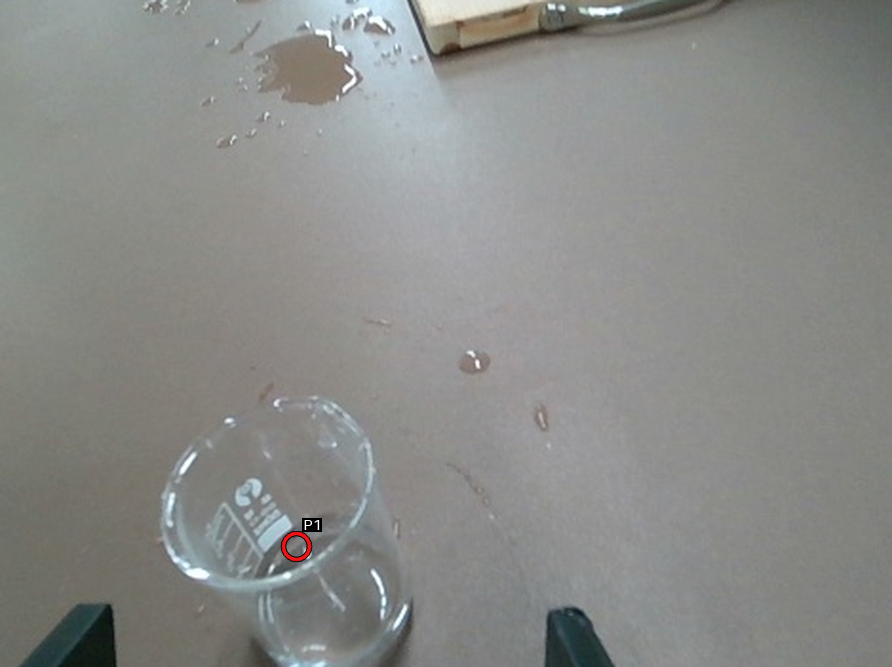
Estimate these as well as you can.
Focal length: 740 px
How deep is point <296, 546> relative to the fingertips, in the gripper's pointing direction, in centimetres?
The forward distance from the fingertips along the gripper's pointing direction to point <296, 546> is 4.8 cm.
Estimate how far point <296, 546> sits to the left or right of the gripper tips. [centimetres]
Lining my fingers up with point <296, 546> takes a sideways move of 1.5 cm to the left.
